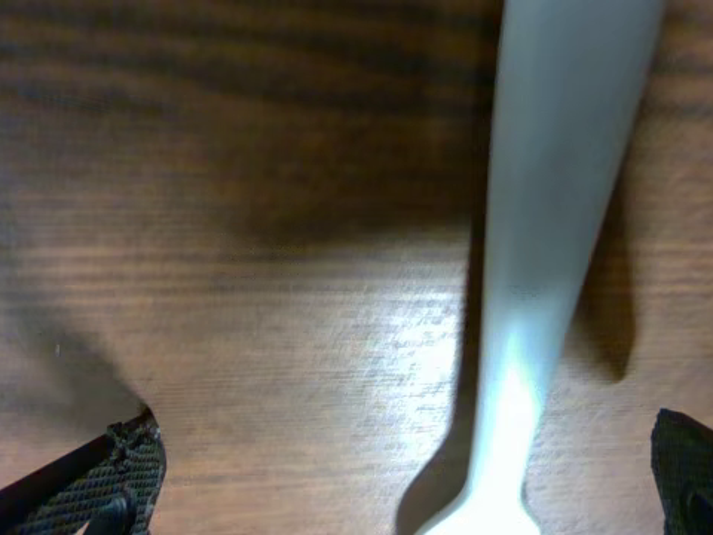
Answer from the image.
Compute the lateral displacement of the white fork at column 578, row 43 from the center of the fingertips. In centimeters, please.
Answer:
Roughly 2.5 centimeters to the right.
